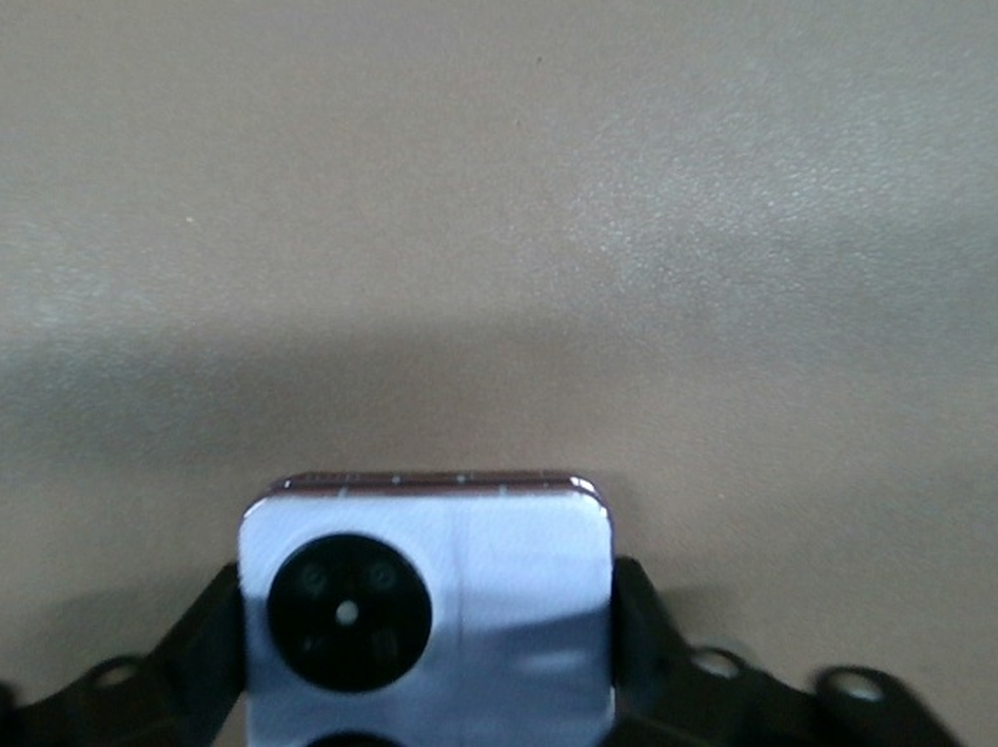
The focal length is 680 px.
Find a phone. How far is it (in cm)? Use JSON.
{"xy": [429, 608], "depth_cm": 12.6}
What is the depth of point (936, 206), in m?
0.14
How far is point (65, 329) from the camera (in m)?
0.14
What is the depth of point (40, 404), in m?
0.14
